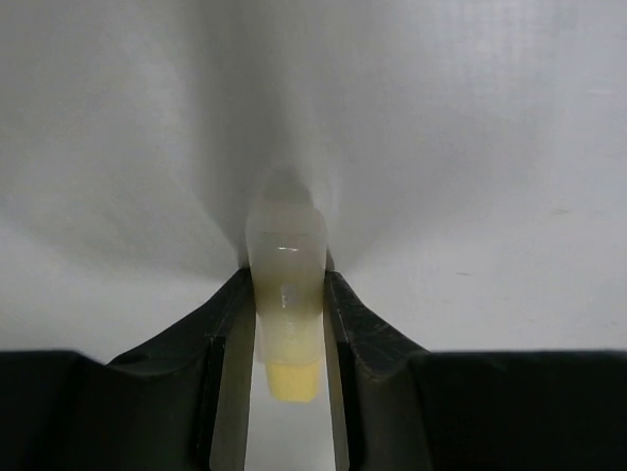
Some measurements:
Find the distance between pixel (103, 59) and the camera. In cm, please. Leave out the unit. 8.7
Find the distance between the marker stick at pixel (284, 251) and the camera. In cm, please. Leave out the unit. 12.7
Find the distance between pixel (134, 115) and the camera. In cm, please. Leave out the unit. 9.7
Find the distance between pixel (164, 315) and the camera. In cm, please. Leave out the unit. 16.6
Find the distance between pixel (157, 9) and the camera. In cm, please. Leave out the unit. 8.0
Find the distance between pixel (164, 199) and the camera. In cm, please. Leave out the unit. 11.8
